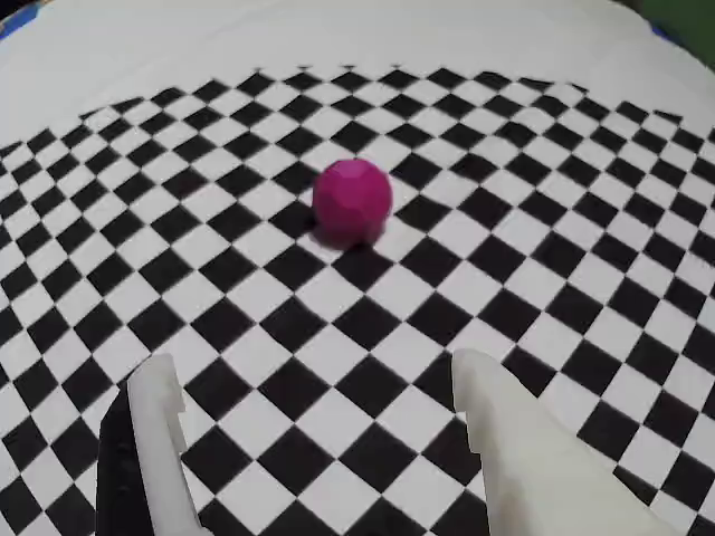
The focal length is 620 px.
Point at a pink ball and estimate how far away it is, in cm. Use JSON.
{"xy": [351, 192], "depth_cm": 24.0}
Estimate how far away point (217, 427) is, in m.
0.202
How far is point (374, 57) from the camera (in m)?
0.364
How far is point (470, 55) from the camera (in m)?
0.371
